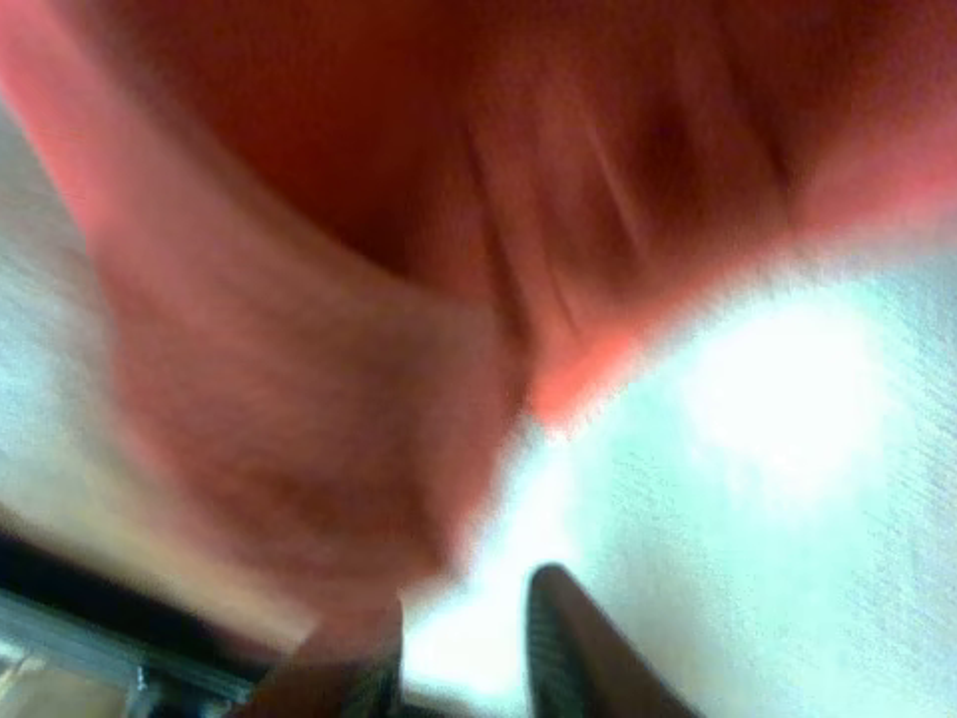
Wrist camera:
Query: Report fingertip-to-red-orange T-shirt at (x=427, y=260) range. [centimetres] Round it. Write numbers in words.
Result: seven centimetres
